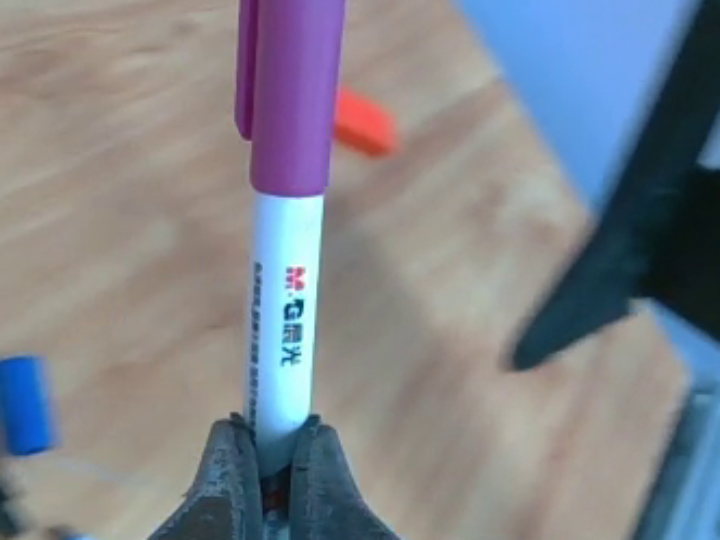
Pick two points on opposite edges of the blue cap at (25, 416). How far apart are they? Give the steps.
Real size: about 3.2 cm
Edge pixels: (13, 359), (34, 454)
Size in the image = sqrt((34 - 13)^2 + (454 - 359)^2) = 97 px
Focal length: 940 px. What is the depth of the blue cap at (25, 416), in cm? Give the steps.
Distance from the camera = focal length * real size / size in the image = 940 * 3.2 / 97 = 31.0 cm
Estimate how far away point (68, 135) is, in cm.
37.2
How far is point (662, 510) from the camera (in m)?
0.596
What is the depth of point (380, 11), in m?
0.569
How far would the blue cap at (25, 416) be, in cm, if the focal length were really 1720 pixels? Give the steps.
Distance from the camera = focal length * real size / size in the image = 1720 * 3.2 / 97 = 56.7 cm
